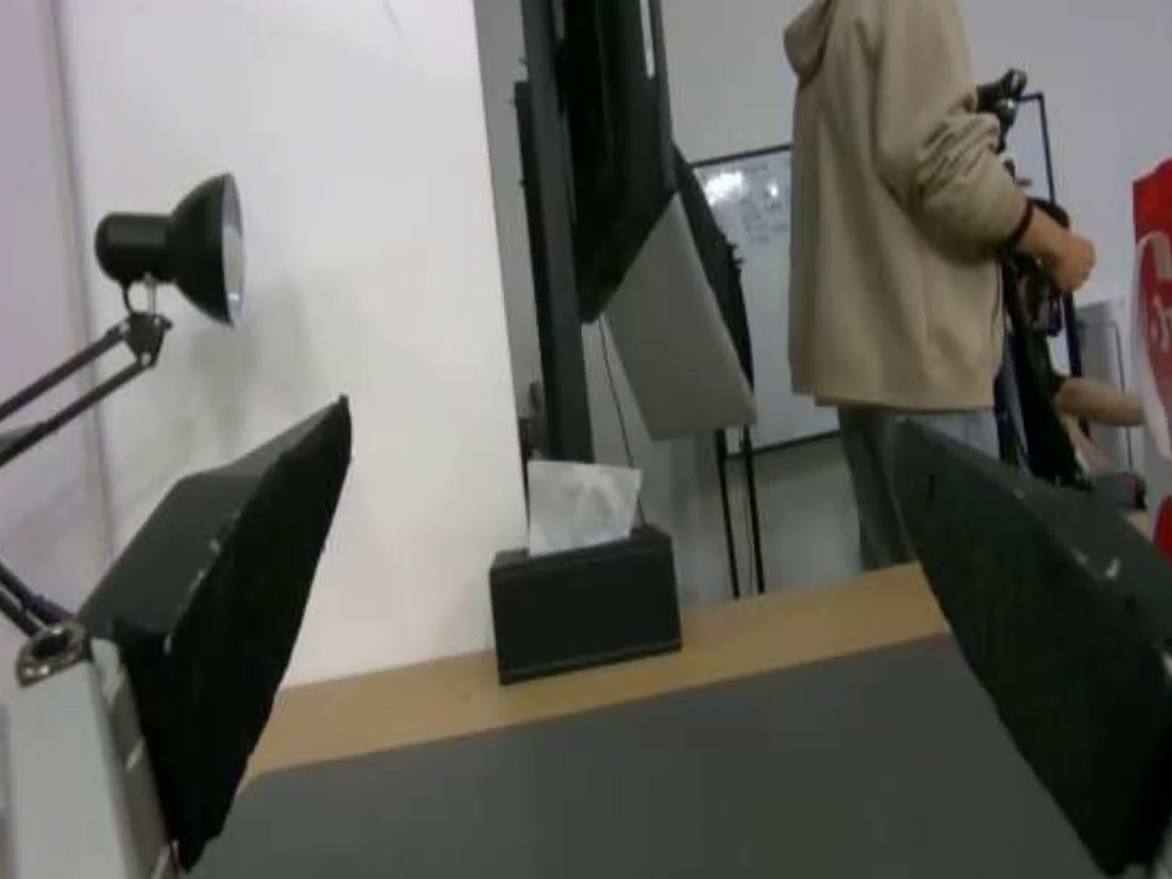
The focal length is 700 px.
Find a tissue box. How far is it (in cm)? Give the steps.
Location: (586, 619)
Opposite edges: (492, 621), (676, 587)
Apparent size = sqrt((676 - 492)^2 + (621 - 587)^2) = 187 px
Actual size: about 19.7 cm
Depth = focal length * actual size / apparent size = 700 * 19.7 / 187 = 73.7 cm
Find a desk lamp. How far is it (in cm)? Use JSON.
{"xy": [171, 247], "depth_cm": 71.6}
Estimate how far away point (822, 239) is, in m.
1.41
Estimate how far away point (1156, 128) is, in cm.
309.8
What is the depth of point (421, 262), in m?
0.91
